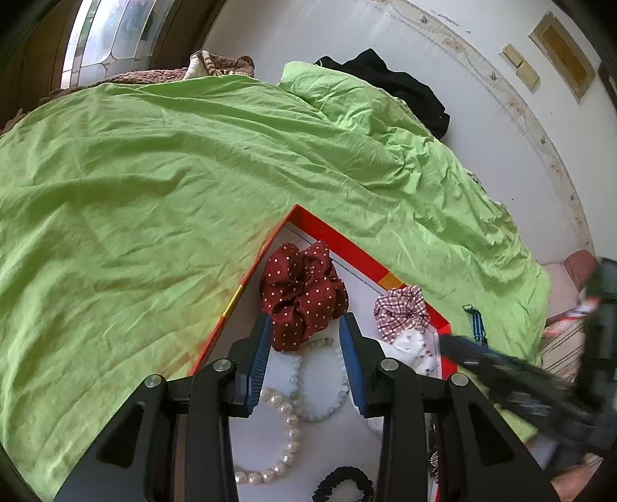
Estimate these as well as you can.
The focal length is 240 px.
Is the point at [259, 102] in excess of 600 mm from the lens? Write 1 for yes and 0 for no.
0
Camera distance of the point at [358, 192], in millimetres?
It's about 390 mm away.
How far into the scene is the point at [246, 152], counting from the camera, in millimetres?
Its depth is about 258 mm.
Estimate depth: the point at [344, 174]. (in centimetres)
It's roughly 40.1 cm from the lens.
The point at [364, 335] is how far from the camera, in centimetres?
Somewhere near 20.8 cm.
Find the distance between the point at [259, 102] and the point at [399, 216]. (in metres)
Roughly 0.351 m in a straight line.
